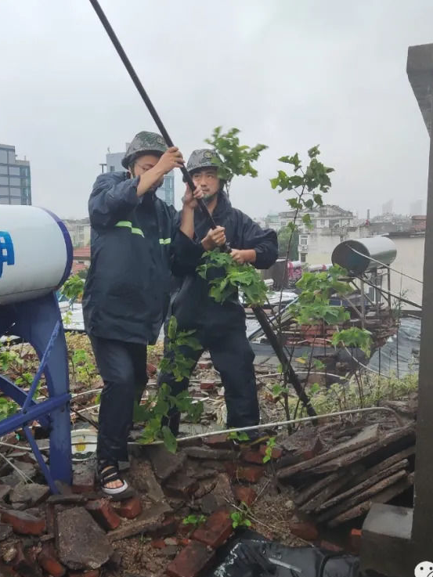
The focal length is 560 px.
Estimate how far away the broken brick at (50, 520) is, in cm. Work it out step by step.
Edges: (51, 503), (50, 536)
Actual size ≈ 16.8 cm
Size in the image = √((51 − 50)² + (536 − 503)²) = 33 px
Distance = focal length × actual size / size in the image = 560 × 16.8 / 33 = 285.1 cm
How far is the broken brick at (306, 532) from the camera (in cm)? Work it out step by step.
Edges: (290, 523), (318, 537)
Actual size ≈ 16.5 cm
Size in the image = √((318 − 290)² + (537 − 523)²) = 31 px
Distance = focal length × actual size / size in the image = 560 × 16.5 / 31 = 298.1 cm
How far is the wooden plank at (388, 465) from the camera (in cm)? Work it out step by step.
Edges: (357, 481), (414, 449)
Actual size ≈ 34.1 cm
Size in the image = √((414 − 357)² + (481 − 449)²) = 65 px
Distance = focal length × actual size / size in the image = 560 × 34.1 / 65 = 293.8 cm
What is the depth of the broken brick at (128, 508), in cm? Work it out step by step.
Edges: (115, 507), (142, 507)
Actual size ≈ 14.3 cm
Size in the image = 142 − 115 = 27 px
Distance = focal length × actual size / size in the image = 560 × 14.3 / 27 = 296.6 cm
